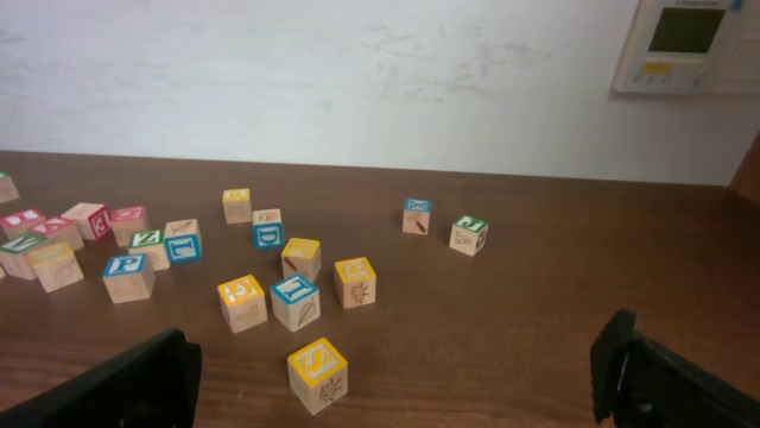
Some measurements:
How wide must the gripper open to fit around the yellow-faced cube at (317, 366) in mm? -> roughly 40 mm
